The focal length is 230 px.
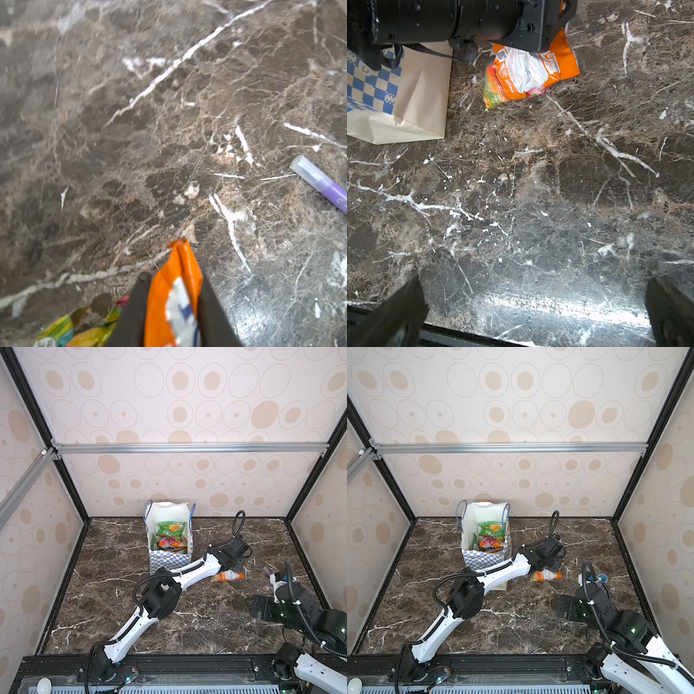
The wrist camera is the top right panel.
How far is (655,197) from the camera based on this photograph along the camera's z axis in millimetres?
249

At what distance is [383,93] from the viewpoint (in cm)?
28.2

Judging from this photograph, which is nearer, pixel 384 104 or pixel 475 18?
pixel 475 18

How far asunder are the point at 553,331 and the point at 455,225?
181 mm

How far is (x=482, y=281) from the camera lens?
0.319 m

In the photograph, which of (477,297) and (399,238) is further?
(399,238)

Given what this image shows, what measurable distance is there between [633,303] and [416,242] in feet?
1.010

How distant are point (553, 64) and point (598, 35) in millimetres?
122

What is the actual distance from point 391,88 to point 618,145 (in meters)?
0.285

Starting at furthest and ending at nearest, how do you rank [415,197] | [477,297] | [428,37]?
[415,197]
[477,297]
[428,37]

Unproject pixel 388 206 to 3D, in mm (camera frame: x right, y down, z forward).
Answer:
(-220, 50, 408)

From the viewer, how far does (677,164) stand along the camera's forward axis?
0.244 metres

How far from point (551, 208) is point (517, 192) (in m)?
0.051

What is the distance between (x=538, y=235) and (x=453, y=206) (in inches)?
5.47

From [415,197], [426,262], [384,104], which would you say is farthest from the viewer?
[415,197]

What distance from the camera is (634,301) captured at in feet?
0.804

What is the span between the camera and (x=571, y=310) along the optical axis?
0.885ft

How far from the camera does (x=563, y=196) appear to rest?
29.1 centimetres

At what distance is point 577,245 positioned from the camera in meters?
0.276

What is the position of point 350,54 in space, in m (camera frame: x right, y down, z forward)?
(-0.178, -0.117, 0.250)

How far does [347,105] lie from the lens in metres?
0.285

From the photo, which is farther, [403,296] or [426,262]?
[426,262]

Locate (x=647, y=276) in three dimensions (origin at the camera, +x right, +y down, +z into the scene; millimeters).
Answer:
(136, 101, 243)
